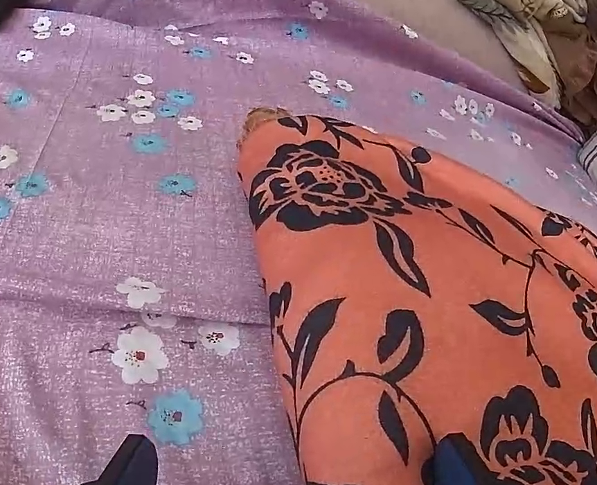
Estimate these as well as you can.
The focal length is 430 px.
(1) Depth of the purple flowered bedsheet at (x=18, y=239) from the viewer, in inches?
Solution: 7.0 inches.
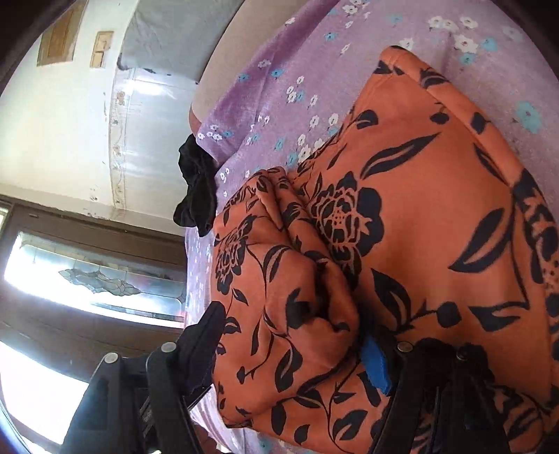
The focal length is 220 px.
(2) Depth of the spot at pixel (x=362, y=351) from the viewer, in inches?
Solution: 3.5 inches.
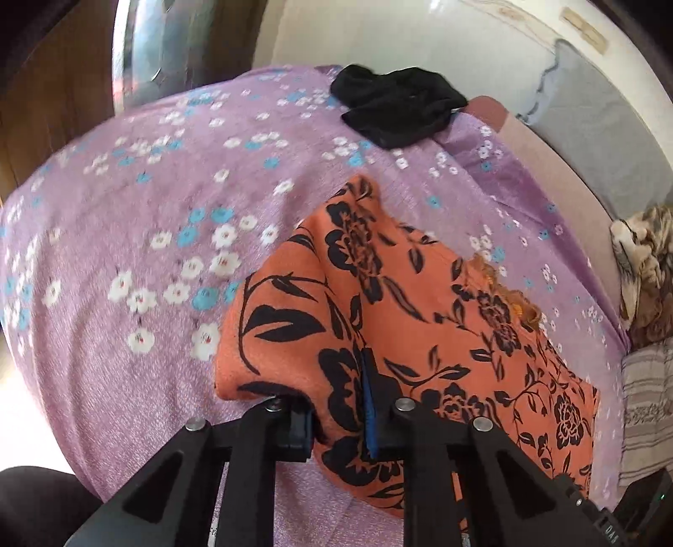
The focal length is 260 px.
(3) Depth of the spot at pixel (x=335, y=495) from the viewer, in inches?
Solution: 4.7 inches.
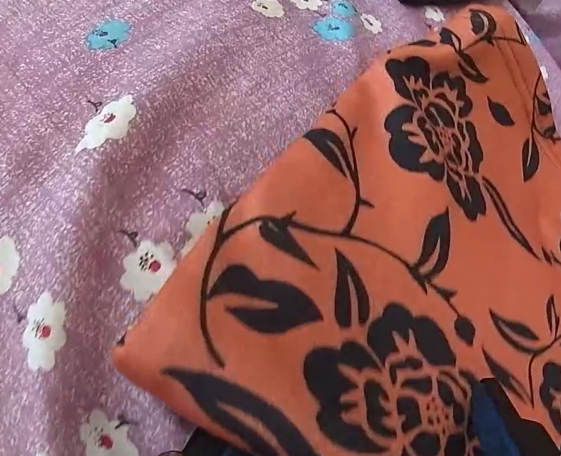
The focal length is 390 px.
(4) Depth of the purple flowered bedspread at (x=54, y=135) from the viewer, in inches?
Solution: 4.8 inches.
